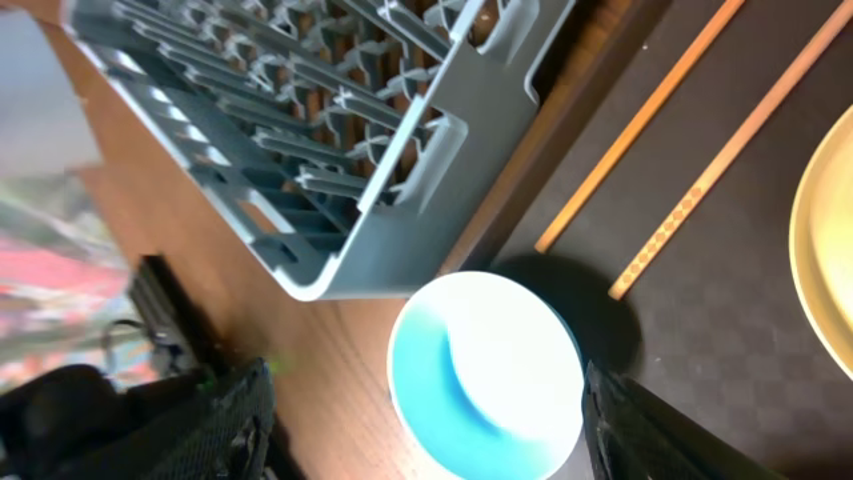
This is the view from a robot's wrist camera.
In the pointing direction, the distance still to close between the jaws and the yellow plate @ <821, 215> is 4.3 in.
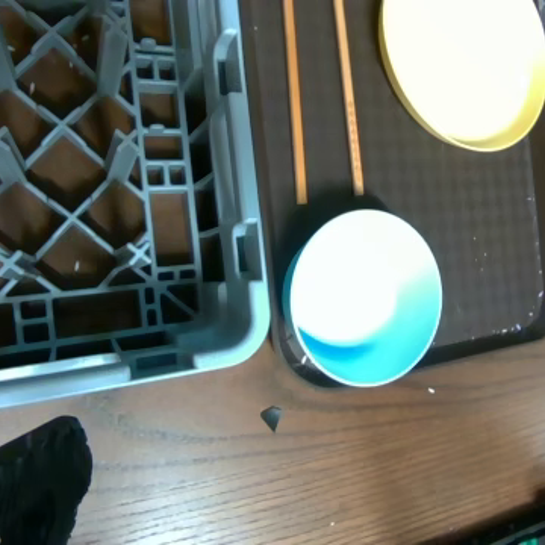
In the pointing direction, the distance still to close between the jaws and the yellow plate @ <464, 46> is 16.1 in.
